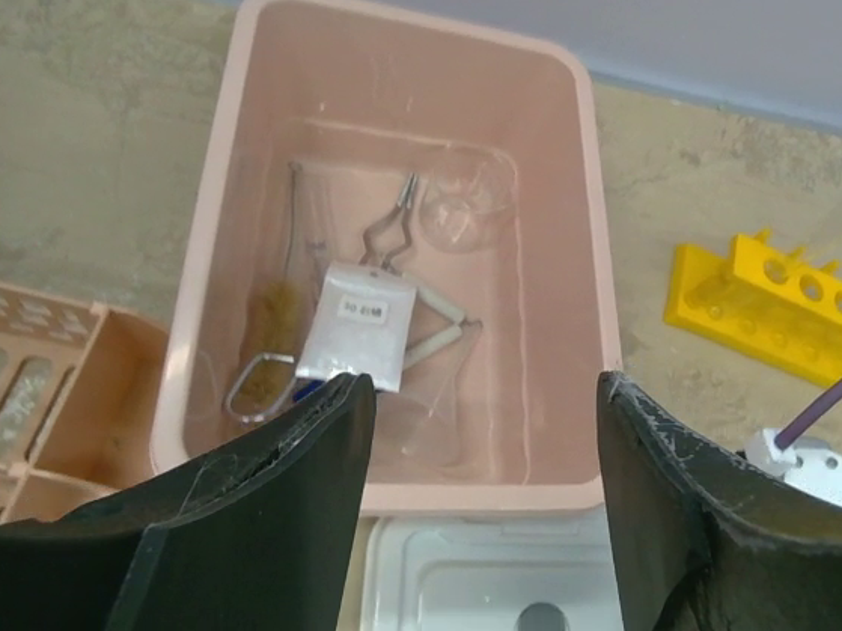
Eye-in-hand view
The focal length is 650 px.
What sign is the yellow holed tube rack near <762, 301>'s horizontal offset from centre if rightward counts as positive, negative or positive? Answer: positive
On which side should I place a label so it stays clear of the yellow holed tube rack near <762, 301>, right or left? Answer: left
